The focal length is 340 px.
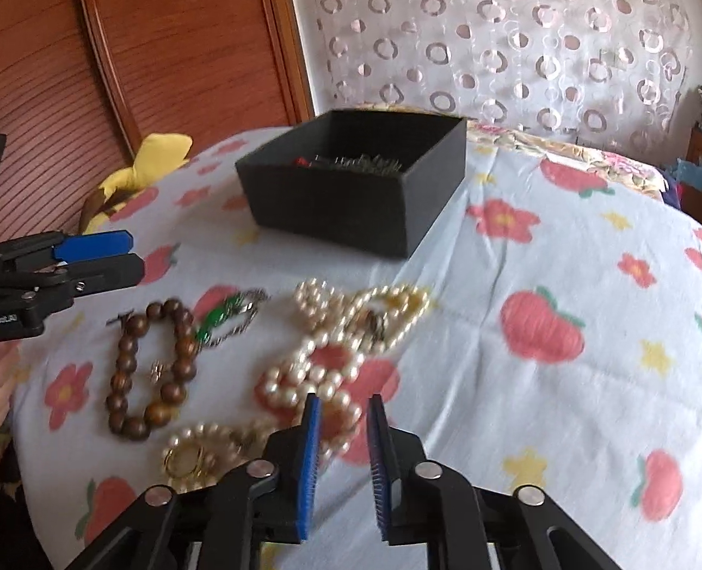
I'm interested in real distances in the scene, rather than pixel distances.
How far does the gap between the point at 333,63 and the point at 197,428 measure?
2.363 metres

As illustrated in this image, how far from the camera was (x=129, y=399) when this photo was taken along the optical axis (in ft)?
0.490

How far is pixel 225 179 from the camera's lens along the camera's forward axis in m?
0.346

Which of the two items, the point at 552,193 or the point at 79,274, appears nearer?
the point at 79,274

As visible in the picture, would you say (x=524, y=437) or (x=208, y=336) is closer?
(x=524, y=437)

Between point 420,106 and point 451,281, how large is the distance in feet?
6.840

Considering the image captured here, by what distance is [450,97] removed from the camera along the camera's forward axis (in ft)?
5.767

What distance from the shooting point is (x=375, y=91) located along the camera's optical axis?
194.2cm

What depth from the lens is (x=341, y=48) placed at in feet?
5.895

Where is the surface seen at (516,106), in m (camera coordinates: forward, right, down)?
(1.596, 0.960, -1.072)

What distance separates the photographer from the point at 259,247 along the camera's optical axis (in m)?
0.233

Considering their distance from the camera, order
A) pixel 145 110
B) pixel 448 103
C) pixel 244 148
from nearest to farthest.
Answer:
pixel 244 148 → pixel 145 110 → pixel 448 103

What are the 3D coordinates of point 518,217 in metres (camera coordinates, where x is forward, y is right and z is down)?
(0.224, 0.124, -0.053)

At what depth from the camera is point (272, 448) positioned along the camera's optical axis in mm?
84

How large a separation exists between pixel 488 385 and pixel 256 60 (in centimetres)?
131.5

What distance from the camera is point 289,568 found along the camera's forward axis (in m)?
0.088

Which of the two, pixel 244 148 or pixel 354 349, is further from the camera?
pixel 244 148

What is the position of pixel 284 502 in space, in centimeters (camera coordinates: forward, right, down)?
(6.4, -1.5, 5.0)

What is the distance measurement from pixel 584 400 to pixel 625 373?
1.35 inches

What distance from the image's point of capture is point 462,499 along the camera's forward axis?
61 millimetres

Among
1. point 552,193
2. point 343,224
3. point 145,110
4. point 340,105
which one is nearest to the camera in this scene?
point 343,224

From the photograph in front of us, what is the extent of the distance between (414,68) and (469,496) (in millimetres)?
2194

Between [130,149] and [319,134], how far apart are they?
29.71 inches
